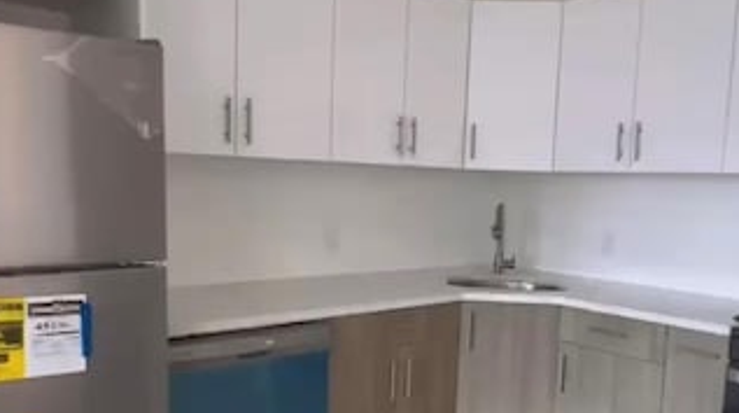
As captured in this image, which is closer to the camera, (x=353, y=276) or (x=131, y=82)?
(x=131, y=82)

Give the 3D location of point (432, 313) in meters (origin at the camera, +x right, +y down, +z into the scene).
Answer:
(0.25, 0.43, 2.85)

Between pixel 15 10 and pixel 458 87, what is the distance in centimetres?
174

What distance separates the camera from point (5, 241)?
1.59m

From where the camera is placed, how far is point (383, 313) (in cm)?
267

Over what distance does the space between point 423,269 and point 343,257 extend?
47cm

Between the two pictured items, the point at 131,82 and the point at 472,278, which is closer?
the point at 131,82

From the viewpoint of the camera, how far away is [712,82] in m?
2.72

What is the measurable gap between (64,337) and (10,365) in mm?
126

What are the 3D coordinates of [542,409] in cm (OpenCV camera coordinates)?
(71, 84, 292)

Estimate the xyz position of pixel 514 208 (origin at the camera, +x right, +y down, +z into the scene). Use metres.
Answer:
(0.75, 0.02, 3.78)

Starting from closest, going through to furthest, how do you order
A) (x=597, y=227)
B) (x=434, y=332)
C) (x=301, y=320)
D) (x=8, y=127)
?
(x=8, y=127) < (x=301, y=320) < (x=434, y=332) < (x=597, y=227)

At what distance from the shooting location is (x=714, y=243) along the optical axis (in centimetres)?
302

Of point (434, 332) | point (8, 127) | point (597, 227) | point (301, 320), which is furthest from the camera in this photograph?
point (597, 227)

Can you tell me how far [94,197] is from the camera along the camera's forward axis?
1.72 metres

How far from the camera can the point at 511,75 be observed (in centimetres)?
320

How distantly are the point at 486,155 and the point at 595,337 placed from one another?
928 mm

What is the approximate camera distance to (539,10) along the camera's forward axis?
317 cm

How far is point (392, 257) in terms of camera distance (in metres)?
3.46

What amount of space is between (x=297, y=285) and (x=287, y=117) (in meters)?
0.69

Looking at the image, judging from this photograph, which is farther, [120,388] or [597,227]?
[597,227]

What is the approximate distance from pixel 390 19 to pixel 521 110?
0.70 m

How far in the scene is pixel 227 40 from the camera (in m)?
2.48
